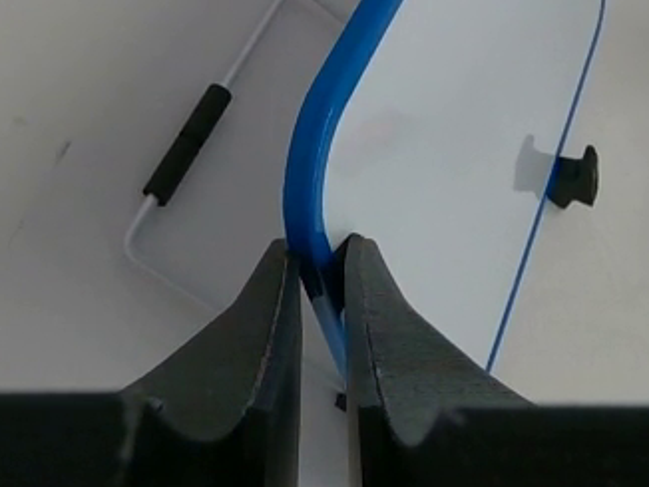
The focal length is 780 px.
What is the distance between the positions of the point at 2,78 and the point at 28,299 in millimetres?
81

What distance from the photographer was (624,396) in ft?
1.218

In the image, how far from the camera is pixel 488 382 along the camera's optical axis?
0.082m

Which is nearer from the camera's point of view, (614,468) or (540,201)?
(614,468)

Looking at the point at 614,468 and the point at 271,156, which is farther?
the point at 271,156

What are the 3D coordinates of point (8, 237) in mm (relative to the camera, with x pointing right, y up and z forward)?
(-106, 2, 265)

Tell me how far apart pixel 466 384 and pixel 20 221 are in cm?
22.1

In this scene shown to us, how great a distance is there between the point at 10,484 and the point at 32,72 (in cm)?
27.6

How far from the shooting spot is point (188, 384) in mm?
82

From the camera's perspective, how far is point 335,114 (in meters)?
0.131

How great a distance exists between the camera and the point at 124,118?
294 millimetres

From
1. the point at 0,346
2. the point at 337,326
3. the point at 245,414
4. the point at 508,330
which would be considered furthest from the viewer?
the point at 508,330

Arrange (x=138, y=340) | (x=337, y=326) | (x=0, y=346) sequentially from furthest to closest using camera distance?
(x=138, y=340) → (x=0, y=346) → (x=337, y=326)

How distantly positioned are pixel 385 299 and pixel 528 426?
0.077 m

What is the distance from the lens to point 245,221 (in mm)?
306

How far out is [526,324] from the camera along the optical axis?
356 millimetres

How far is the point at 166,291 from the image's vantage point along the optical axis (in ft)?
0.934

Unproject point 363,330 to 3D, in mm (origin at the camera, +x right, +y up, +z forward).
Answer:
(5, -11, 98)

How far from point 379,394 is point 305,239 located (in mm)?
57

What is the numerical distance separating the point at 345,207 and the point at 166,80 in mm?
182

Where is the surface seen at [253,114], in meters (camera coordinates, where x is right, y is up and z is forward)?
(-0.029, 0.054, 0.320)

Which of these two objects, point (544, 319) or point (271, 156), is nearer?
point (271, 156)

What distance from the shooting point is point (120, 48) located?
30.0 centimetres
